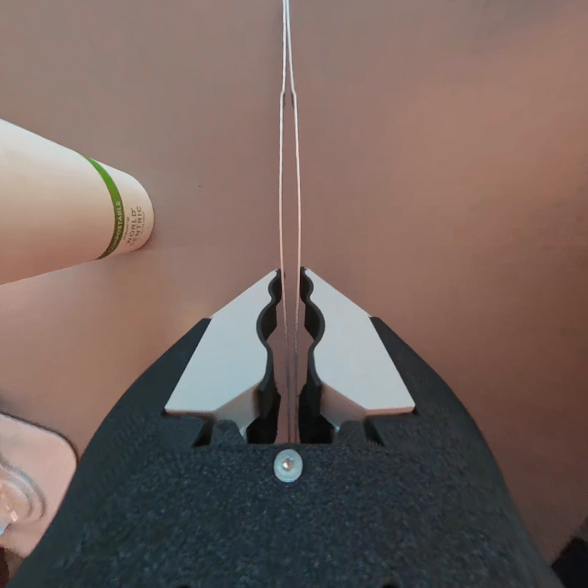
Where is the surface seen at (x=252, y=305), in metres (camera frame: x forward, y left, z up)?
(0.102, 0.017, -0.005)

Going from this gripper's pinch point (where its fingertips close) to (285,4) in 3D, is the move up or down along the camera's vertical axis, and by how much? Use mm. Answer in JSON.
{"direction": "up", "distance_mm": 157}

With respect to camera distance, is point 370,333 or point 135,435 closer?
point 135,435

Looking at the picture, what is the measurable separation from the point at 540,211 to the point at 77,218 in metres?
0.268

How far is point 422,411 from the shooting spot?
0.209 feet

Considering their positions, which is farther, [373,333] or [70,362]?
[70,362]

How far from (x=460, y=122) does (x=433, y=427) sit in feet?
0.573

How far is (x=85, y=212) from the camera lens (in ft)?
0.442

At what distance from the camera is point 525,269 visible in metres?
0.162

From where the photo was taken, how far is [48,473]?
0.282 m

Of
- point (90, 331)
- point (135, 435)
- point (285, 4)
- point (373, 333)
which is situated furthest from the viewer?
point (90, 331)

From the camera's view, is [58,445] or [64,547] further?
[58,445]

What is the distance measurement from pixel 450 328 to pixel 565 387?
90mm

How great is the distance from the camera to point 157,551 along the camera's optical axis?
39 mm

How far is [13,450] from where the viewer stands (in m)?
0.282

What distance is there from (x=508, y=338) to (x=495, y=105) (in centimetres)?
14.8

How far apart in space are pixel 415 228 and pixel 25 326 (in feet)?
1.180

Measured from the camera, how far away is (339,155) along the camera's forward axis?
0.535 ft

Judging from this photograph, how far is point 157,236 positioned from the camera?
0.197m

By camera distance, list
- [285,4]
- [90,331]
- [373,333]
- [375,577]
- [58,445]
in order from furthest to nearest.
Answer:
[58,445] > [90,331] > [285,4] > [373,333] > [375,577]

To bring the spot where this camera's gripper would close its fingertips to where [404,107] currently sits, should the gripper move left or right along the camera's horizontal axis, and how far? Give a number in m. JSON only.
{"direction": "right", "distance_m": 0.068}

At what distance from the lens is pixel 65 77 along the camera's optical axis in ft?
0.585

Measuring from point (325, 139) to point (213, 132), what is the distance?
0.255 ft

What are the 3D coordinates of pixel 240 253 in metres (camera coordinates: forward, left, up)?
(0.190, 0.041, 0.031)

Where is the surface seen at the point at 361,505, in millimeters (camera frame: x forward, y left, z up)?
(44, -12, -38)

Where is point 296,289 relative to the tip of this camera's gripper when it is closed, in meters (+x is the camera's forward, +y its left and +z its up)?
(0.037, -0.002, -0.011)

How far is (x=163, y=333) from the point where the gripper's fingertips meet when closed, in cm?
14.1
